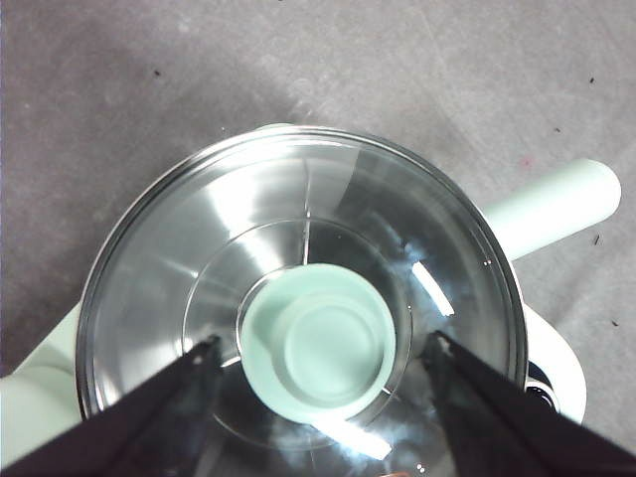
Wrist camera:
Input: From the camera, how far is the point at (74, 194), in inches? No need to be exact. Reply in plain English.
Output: The distance between the lens and the point at (74, 194) is 12 inches.
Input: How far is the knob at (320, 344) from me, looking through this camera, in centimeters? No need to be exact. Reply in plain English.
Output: The depth of the knob at (320, 344) is 12 centimeters.
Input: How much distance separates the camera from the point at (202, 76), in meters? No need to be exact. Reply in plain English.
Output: Seen from the camera, the point at (202, 76) lies at a depth of 0.32 meters.
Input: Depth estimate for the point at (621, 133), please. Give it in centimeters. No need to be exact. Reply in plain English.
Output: The point at (621, 133) is at a depth of 35 centimeters.
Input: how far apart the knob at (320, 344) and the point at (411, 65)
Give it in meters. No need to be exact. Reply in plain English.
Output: From the knob at (320, 344) to the point at (411, 65) it is 0.28 meters.
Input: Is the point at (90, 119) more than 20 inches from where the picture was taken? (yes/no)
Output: No.
